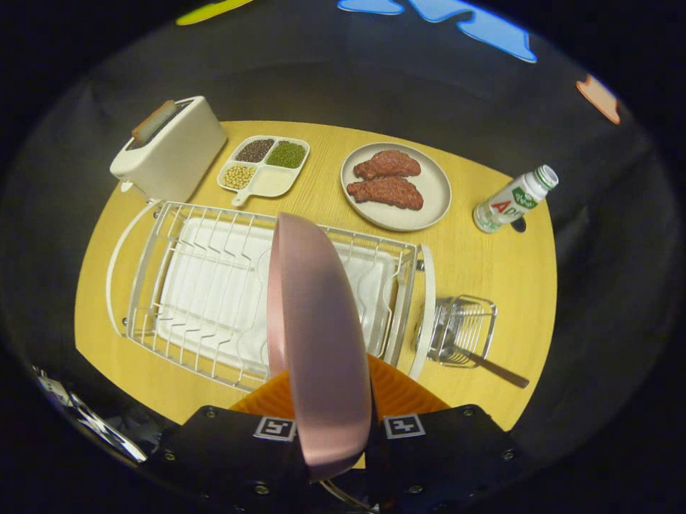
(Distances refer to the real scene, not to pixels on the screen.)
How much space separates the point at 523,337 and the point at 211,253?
1.912 ft

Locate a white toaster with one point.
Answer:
(174,150)

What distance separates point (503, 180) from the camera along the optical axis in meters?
0.447

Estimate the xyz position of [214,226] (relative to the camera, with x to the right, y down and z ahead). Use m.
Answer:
(-0.194, -0.055, 0.317)

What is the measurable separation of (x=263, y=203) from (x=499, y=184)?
518mm

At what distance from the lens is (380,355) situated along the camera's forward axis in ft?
0.989

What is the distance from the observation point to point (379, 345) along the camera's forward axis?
0.309 m

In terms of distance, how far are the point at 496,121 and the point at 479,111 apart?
0.048 meters

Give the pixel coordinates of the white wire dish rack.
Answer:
(177, 285)

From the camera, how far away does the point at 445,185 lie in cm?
38.8

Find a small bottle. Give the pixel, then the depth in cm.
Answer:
[514,200], 27.7 cm

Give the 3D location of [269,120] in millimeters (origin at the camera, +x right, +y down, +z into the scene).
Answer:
(-182, -394, 469)

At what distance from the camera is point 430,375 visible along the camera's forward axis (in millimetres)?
302

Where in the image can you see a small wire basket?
(466, 328)

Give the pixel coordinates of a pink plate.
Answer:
[316,328]

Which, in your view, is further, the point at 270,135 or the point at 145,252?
the point at 270,135

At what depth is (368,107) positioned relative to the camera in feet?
1.332

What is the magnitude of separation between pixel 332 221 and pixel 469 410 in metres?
0.350

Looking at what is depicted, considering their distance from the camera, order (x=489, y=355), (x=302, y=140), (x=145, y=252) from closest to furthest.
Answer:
(x=145, y=252)
(x=489, y=355)
(x=302, y=140)

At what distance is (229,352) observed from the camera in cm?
29.1

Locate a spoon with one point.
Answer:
(483, 363)

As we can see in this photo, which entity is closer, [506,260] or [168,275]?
[168,275]

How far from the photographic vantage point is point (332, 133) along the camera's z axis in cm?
45.4
